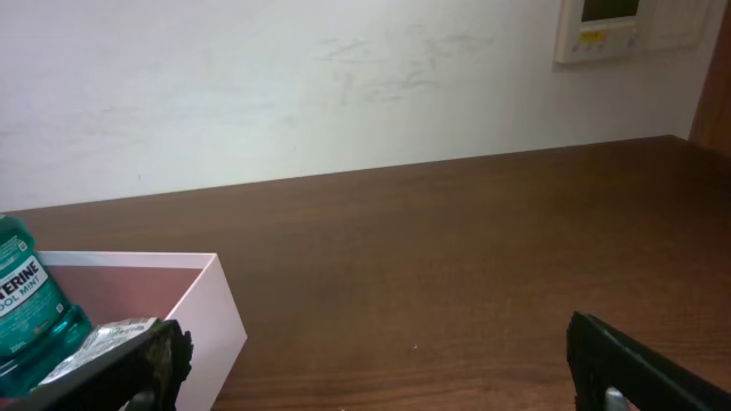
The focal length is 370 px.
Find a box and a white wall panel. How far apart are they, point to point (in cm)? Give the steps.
Box: at (213, 321), depth ~ 27.5 cm
White wall panel: at (617, 26), depth ~ 53.3 cm
Gap in the image plane ~ 59.3 cm
Depth gap = 53.3 - 27.5 = 25.8 cm
Distance = sqrt(gap in the image plane**2 + depth gap**2) = sqrt(59.3**2 + 25.8**2) = 64.7 cm
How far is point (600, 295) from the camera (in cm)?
32.9
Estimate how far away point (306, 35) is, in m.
0.531
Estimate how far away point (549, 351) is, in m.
0.285
